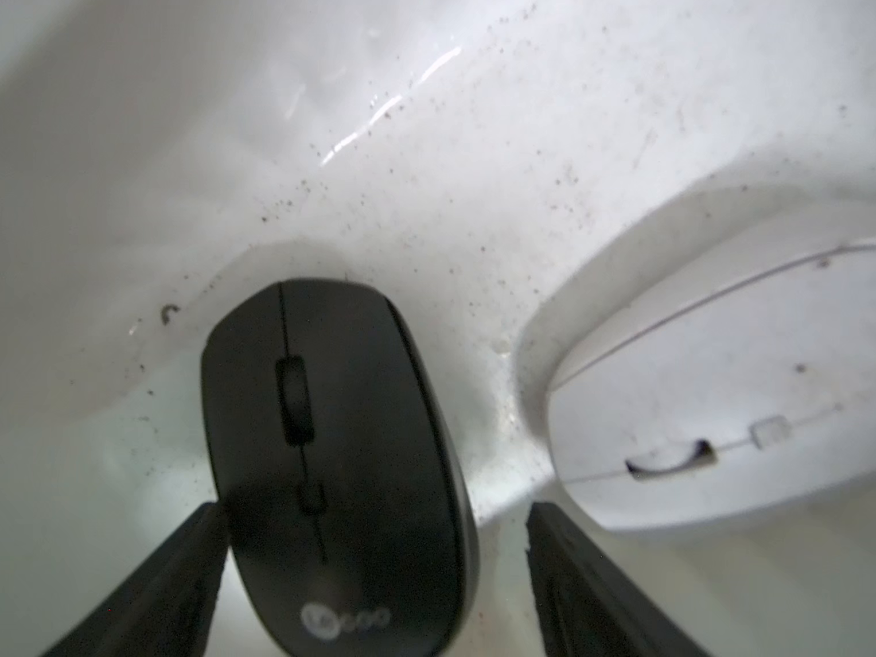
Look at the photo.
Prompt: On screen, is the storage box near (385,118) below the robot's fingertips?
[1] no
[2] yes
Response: [1] no

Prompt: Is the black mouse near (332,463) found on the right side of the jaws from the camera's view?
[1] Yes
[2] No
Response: [2] No

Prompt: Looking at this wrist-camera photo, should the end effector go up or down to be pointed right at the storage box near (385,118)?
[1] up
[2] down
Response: [1] up

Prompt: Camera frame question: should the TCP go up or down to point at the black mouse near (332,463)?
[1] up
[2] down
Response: [1] up

